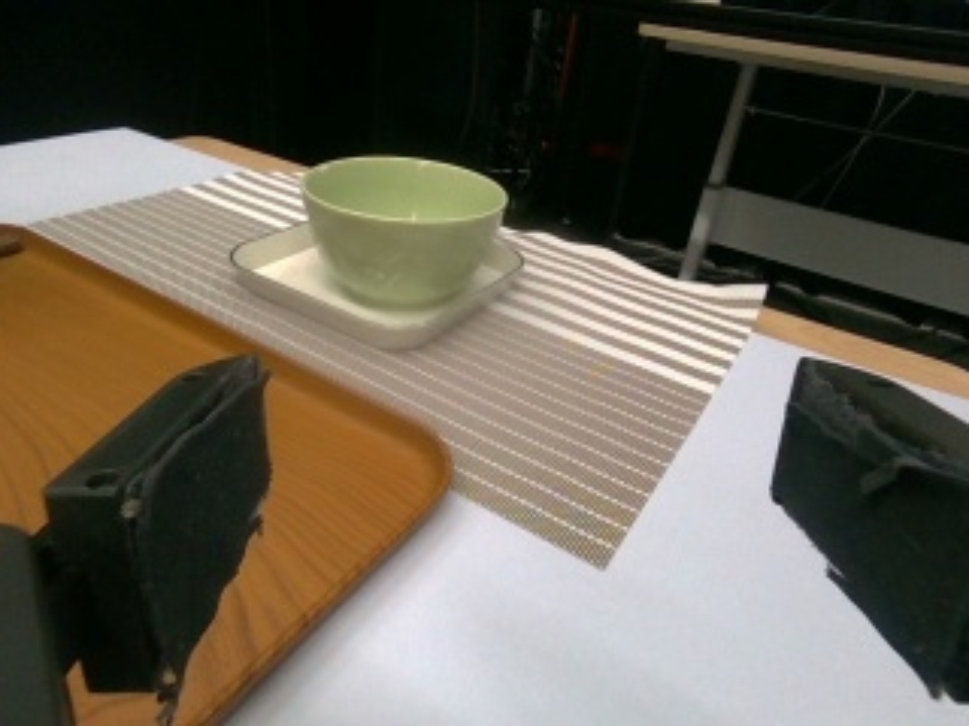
Query: Please state how far the striped placemat at pixel (561, 388) has to travel left/right, up/down and forward/back, in directions relative to the camera, to get to the bowl at pixel (401, 225).
Result: 83 mm to the left, 85 mm up and 3 mm back
Query: Would the bowl at pixel (401, 225) turn out too wide for fingers spreading to 50 mm? Reply YES or NO.
Result: YES
Query: Would a person carrying the white dish at pixel (352, 316) over to the striped placemat at pixel (561, 388) have to move it toward the right or the left side of the photo?
Result: right
